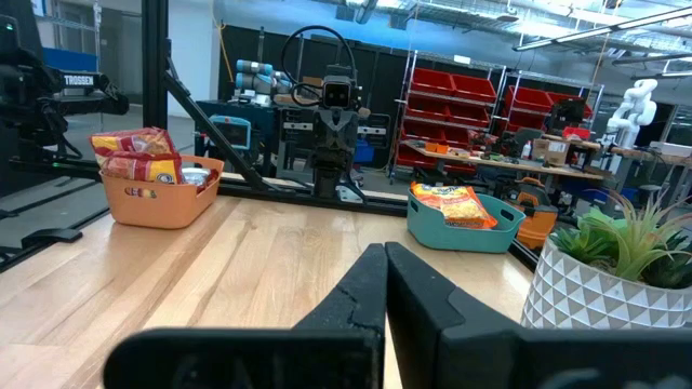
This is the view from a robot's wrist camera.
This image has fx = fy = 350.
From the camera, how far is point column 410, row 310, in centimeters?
7.4 centimeters

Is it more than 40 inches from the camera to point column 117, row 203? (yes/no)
no

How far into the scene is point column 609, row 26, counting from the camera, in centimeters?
436.2 centimeters

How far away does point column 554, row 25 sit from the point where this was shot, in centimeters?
464.8 centimeters

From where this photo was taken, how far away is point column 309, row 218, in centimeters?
68.0 centimeters

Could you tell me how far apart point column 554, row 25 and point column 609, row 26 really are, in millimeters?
618 millimeters

